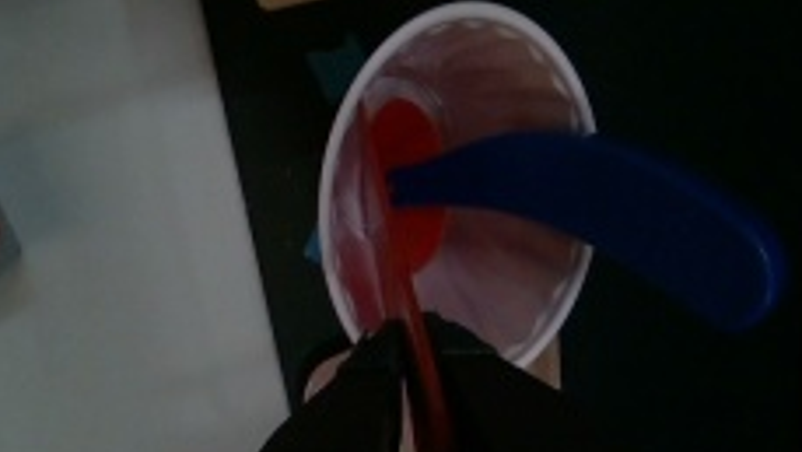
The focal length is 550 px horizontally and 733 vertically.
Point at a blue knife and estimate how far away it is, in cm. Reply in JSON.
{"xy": [621, 226], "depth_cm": 18.2}
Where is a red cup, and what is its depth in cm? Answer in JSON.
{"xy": [464, 127], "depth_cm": 25.7}
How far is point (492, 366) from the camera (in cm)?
10.7
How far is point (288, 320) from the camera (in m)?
0.300
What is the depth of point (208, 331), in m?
0.290
